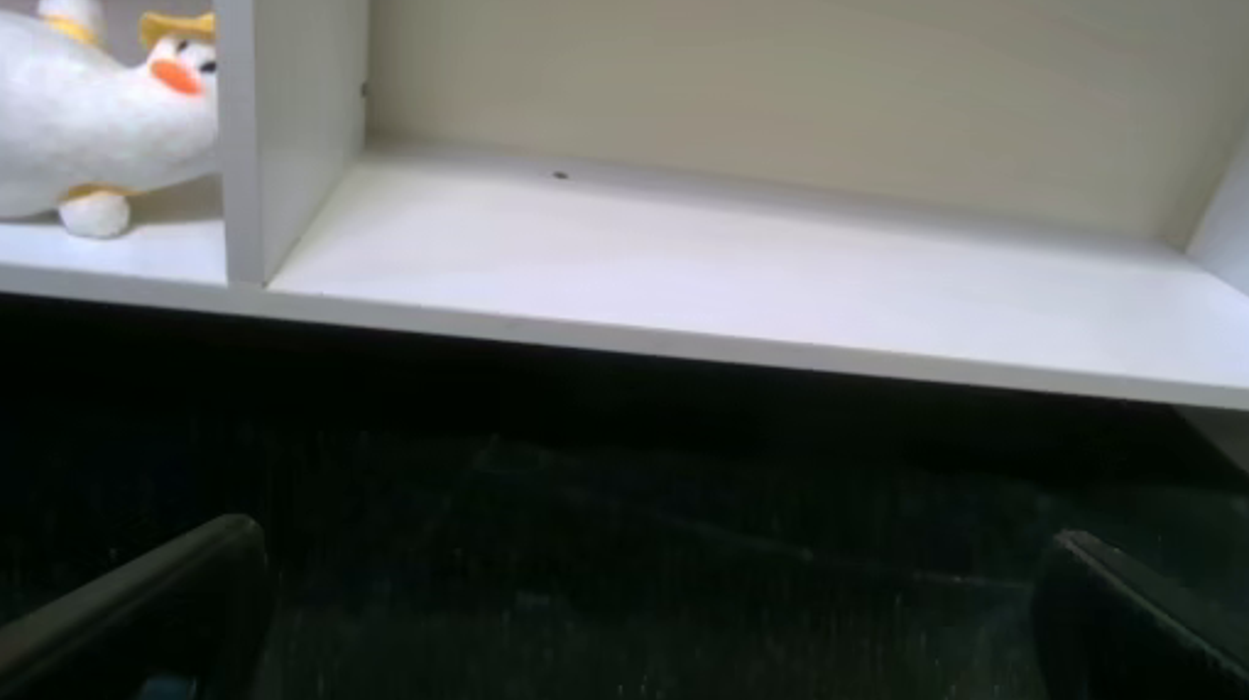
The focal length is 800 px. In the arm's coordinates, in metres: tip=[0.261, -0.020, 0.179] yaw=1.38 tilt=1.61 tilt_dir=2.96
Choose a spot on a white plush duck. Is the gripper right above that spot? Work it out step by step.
White plush duck: at (37, 128)
Going straight down, the gripper lands: below the picture
Error right in the picture ≈ -0.216 m
Error up in the picture ≈ 0.192 m
Picture right, in the arm's axes = (cos(yaw), sin(yaw)) = (cos(1.38), sin(1.38)) = (0.190, 0.982)
Picture up, in the arm's axes = (-sin(yaw), cos(yaw)) = (-0.982, 0.190)
Move = error right × picture right + error up × picture up = -0.216 × (0.190, 0.982) + 0.192 × (-0.982, 0.190) = (-0.230, -0.176) m
New position = tip + move = (0.261, -0.020) + (-0.230, -0.176) = (0.031, -0.196) m
Length of the move = √((-0.230)² + (-0.176)²) = 0.290 m
Lined up (within 0.02 m)? 0.290 ≥ 0.02, so no
